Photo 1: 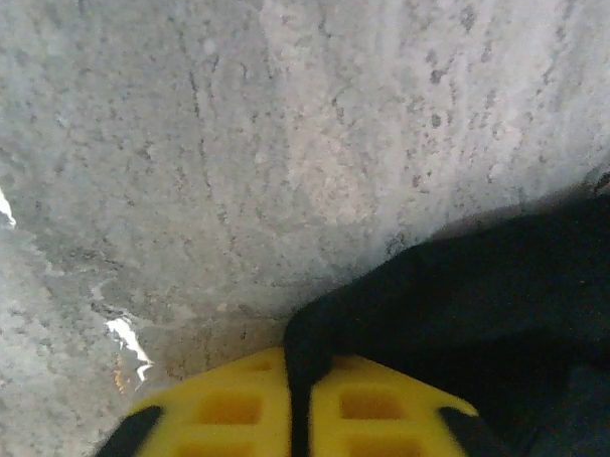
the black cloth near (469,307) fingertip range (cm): 4.1
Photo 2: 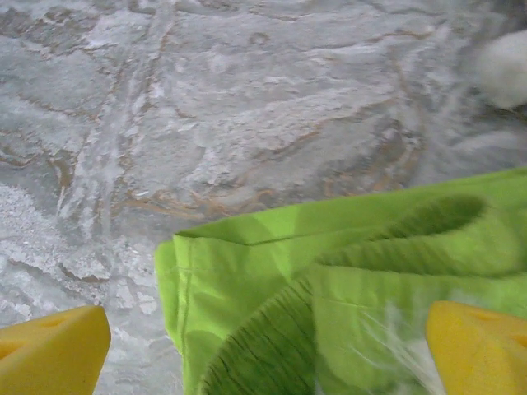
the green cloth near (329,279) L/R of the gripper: right
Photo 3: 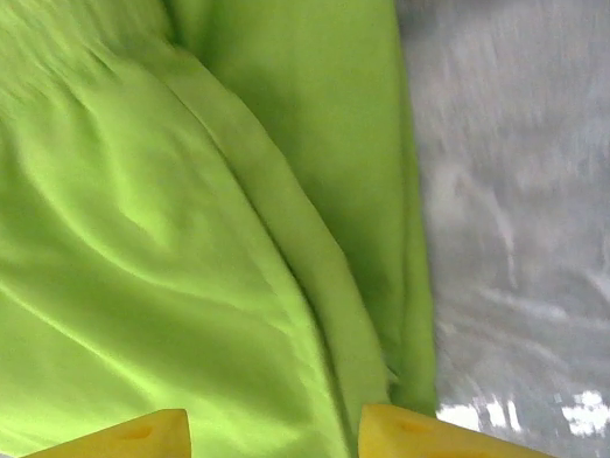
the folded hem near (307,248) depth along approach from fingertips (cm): 5.0
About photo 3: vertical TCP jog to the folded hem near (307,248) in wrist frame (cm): 1.8 up
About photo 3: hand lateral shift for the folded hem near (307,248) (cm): 1.0 right
